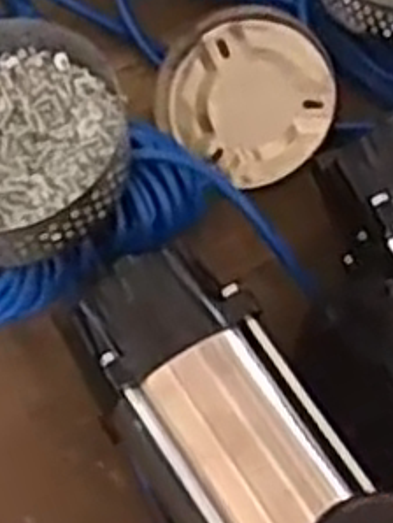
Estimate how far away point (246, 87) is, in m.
0.660
